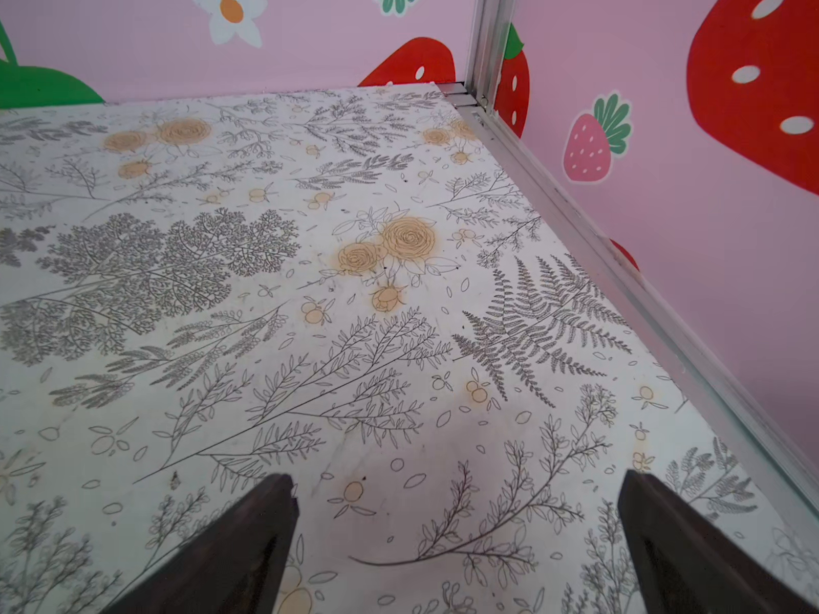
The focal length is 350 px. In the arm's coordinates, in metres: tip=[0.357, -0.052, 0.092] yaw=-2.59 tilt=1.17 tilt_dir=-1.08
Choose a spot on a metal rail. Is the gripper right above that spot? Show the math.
Metal rail: pixel (662, 319)
Where the gripper would land: (434, 544)
Offset right in the picture ≈ 0.173 m
Offset up in the picture ≈ 0.145 m
Picture right, in the arm's axes = (cos(yaw), sin(yaw)) = (cos(-2.59), sin(-2.59)) = (-0.852, -0.524)
Picture up, in the arm's axes = (-sin(yaw), cos(yaw)) = (0.524, -0.852)
Move = offset right * picture right + offset up * picture up = 0.173 * (-0.852, -0.524) + 0.145 * (0.524, -0.852) = (-0.071, -0.214) m
Target = tip + move = (0.357, -0.052) + (-0.071, -0.214) = (0.286, -0.266) m
Length of the move = sqrt((-0.071)^2 + (-0.214)^2) = 0.225 m
Lined up (within 0.02 m)? 0.225 >= 0.02, so no
